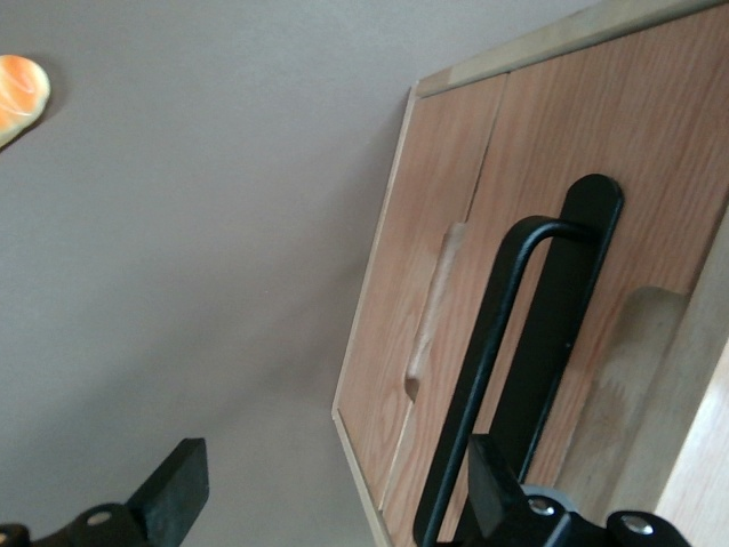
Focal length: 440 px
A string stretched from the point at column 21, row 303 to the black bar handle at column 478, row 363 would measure 35.0 cm.
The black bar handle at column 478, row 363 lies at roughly 17.3 cm from the camera.
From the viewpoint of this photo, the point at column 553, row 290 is 18.1 cm away.
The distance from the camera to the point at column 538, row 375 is 18.2 cm.
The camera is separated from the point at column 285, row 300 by 39.6 cm.
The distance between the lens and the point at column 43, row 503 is 38.6 cm.
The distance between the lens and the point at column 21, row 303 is 33.9 cm.
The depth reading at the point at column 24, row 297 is 33.8 cm.
